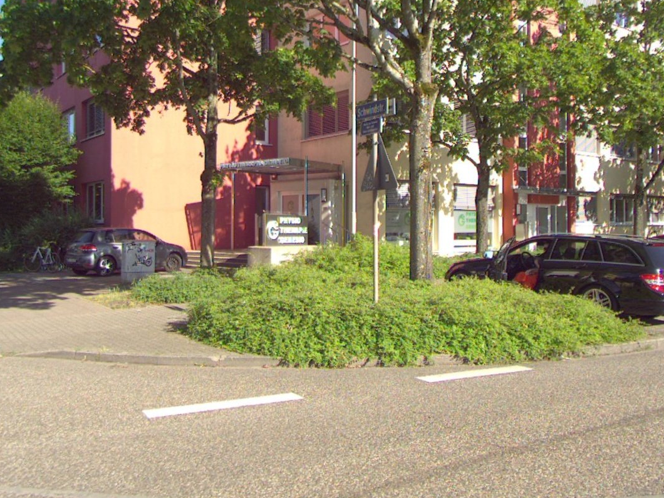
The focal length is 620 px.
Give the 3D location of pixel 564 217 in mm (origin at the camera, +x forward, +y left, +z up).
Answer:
(30916, -10878, 1480)

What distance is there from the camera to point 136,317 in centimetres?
1000

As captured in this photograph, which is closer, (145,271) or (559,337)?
(559,337)

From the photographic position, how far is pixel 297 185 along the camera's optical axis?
80.1 ft

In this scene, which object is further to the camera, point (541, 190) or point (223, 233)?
point (541, 190)

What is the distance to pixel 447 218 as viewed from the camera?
26.0m

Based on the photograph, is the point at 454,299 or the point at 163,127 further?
the point at 163,127

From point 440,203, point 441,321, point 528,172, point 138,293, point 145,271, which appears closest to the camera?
point 441,321

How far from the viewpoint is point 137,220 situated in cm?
2329

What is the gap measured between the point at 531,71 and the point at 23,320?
1421 cm

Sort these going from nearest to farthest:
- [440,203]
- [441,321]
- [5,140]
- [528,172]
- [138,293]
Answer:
[441,321] → [138,293] → [5,140] → [440,203] → [528,172]

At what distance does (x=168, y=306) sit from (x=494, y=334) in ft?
19.0

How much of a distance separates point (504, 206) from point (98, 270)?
17757 mm

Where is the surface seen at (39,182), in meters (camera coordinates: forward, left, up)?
(22.92, 11.49, 2.48)

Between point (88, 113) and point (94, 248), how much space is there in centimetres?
983

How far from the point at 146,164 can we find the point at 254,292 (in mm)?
15962

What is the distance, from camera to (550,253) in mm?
11878

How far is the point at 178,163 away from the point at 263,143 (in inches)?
173

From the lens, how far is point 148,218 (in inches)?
930

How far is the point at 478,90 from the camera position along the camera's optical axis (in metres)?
20.3

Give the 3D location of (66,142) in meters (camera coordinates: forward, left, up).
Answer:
(24.37, 11.07, 4.23)

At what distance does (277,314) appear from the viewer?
797cm

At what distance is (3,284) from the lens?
593 inches
